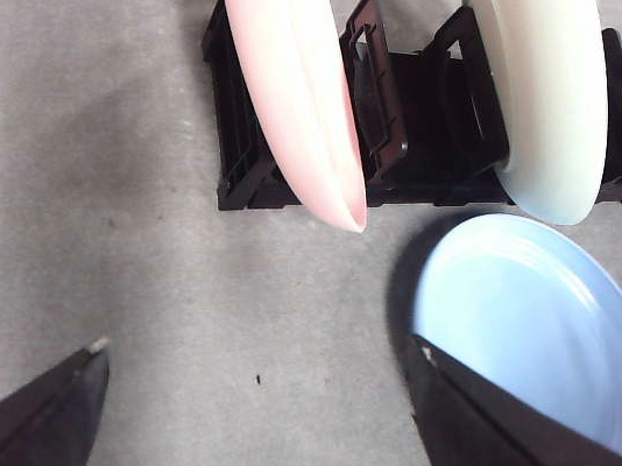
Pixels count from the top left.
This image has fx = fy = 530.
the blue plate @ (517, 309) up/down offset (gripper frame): down: 4.5 inches
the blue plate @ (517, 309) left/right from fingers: right: 7.2 inches
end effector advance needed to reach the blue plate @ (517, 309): 8.9 inches
